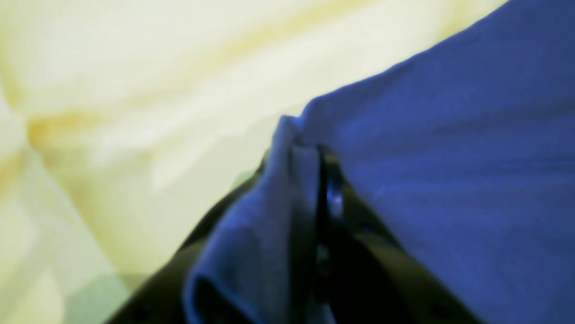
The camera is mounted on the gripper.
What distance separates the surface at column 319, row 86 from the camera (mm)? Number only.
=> 172
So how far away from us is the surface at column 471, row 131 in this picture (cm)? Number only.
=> 16.4
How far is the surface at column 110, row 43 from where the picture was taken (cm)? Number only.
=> 16.1
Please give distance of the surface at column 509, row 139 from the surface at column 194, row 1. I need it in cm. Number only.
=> 15.9
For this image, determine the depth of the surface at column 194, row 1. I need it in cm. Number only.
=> 17.2
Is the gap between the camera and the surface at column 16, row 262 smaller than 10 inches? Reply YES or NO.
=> YES
